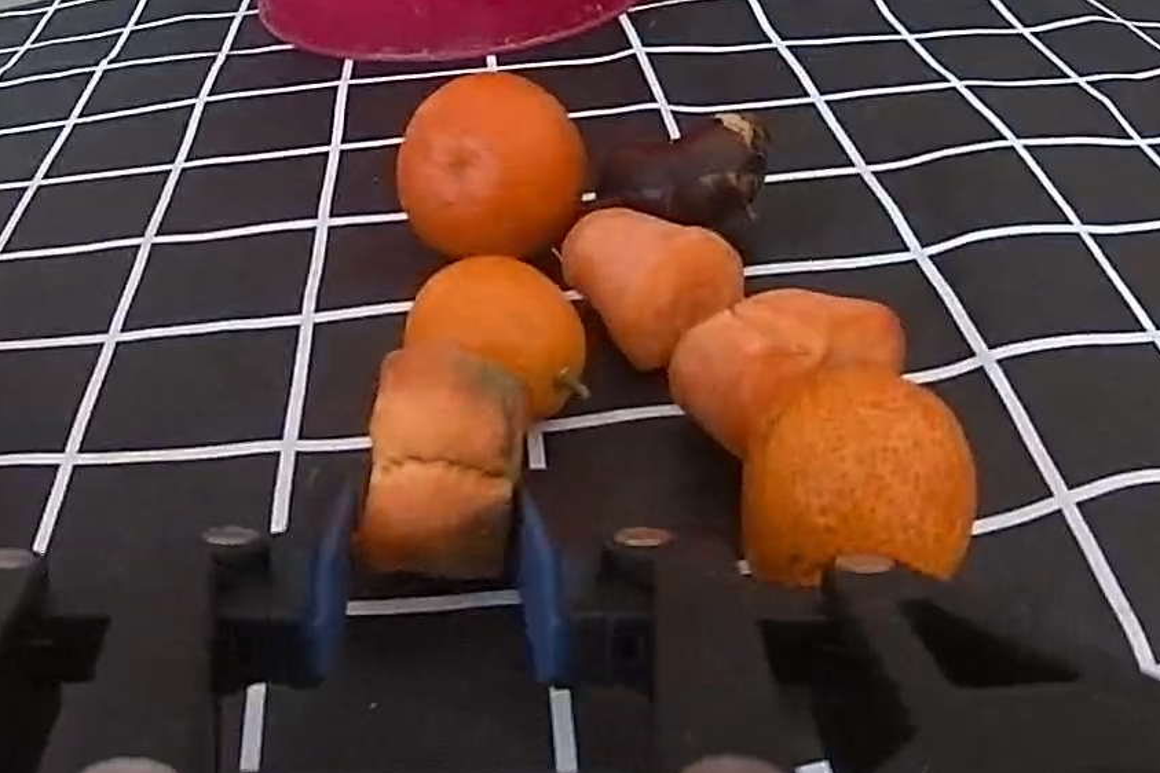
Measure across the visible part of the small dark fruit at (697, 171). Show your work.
Physical size ≈ 3.6 cm
Endpoints: (593, 171), (765, 171)
Apparent size = 765 - 593 = 172 px
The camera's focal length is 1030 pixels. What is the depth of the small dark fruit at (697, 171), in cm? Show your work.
Depth = focal length · physical size / apparent size = 1030 · 3.6 / 172 = 21.6 cm
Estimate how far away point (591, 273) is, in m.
0.190
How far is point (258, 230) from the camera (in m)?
0.249
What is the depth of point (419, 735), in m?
0.134
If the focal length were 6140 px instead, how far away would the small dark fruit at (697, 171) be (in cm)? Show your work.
Depth = focal length · physical size / apparent size = 6140 · 3.6 / 172 = 128.5 cm
